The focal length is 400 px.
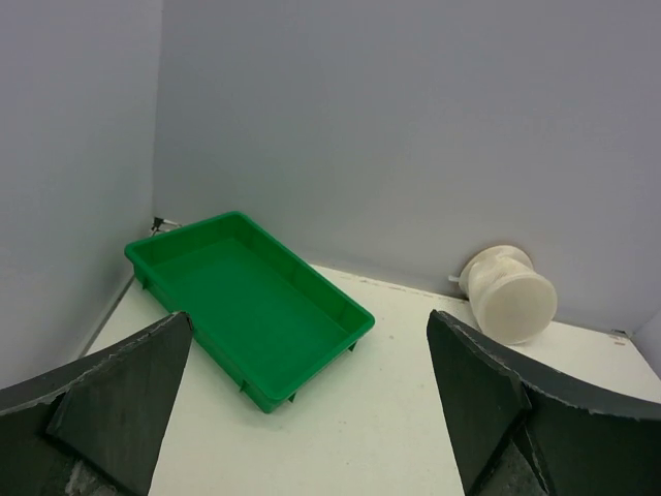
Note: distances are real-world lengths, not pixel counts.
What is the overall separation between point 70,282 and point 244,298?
26.6cm

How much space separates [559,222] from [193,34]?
0.775 m

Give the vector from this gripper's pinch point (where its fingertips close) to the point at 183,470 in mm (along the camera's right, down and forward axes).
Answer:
(-175, 236, 326)

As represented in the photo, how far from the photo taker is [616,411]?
0.202ft

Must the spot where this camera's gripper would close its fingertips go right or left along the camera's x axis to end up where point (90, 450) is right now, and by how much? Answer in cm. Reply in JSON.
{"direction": "left", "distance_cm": 4.4}

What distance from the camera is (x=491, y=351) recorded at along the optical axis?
0.103 metres

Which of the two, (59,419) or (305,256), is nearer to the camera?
(59,419)

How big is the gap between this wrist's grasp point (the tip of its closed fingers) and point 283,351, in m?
0.526

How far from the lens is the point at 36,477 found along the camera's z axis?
0.069m

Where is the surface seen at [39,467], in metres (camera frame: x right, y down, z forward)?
(-0.052, 0.038, 0.070)

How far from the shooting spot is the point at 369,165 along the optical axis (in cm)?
77.0

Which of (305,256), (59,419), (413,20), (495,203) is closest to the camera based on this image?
(59,419)

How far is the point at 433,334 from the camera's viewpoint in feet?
0.479

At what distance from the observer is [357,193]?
0.806m

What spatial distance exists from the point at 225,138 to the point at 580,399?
759 millimetres

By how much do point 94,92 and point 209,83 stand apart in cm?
22.8

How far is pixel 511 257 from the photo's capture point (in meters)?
0.847

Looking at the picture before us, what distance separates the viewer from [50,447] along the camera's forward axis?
0.237 feet

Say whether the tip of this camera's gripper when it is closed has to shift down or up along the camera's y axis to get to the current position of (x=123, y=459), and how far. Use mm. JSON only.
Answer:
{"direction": "down", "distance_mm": 27}

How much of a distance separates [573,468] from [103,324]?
692mm

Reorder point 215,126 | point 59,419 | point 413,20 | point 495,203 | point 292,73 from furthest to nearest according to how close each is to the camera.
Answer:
point 495,203, point 215,126, point 292,73, point 413,20, point 59,419

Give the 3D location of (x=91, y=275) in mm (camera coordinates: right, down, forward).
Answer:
(-383, 37, 622)

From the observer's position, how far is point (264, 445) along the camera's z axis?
1.722 ft

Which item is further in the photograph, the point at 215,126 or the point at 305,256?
the point at 305,256

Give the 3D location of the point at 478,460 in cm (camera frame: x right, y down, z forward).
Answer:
(3.6, 5.3, 10.2)

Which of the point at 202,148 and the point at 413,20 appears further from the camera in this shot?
the point at 202,148

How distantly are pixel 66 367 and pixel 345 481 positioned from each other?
50.8 cm
